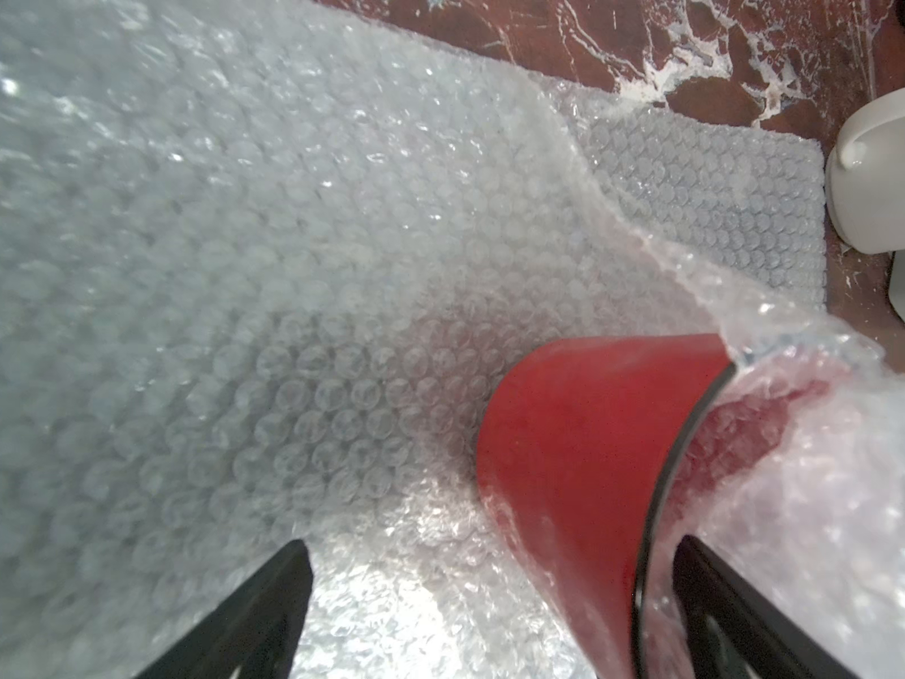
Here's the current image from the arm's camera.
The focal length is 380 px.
the red mug at (582, 441) separation from fingertips (centimetres)	3.6
